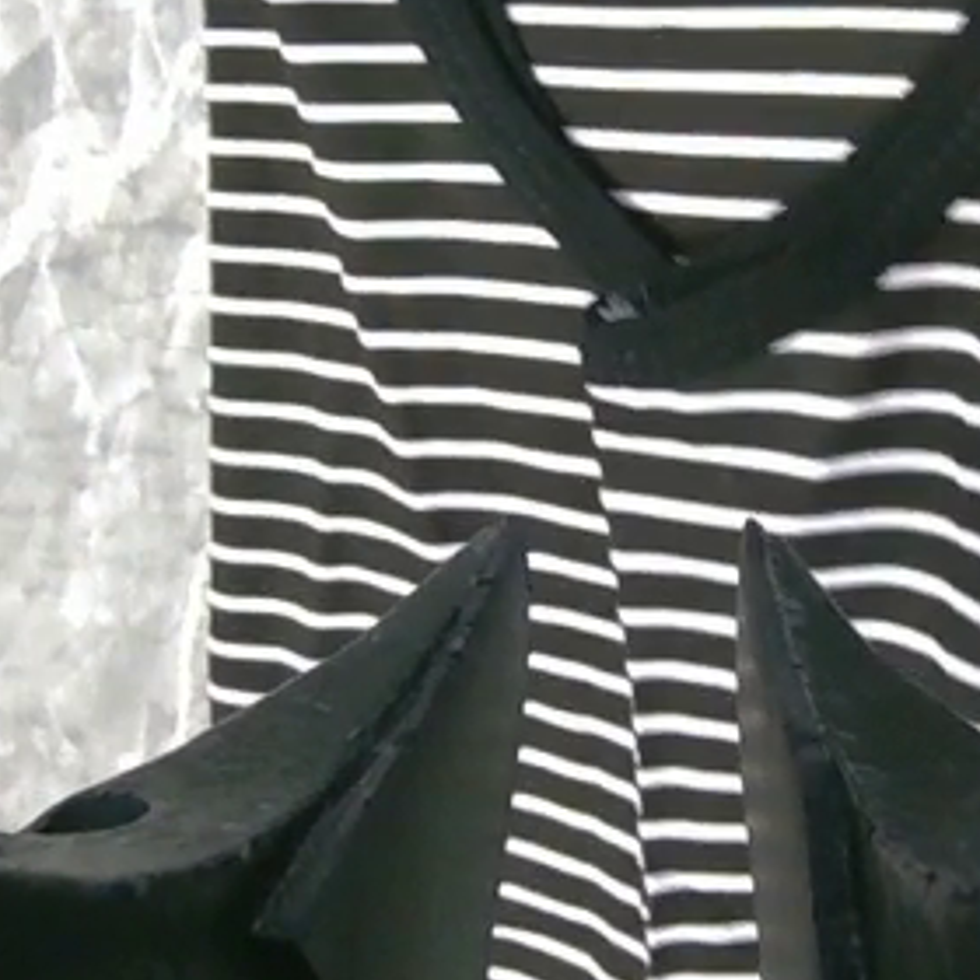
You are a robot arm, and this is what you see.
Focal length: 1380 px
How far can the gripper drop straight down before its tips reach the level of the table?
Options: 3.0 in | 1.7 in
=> 3.0 in
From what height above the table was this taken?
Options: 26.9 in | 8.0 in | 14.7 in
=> 8.0 in
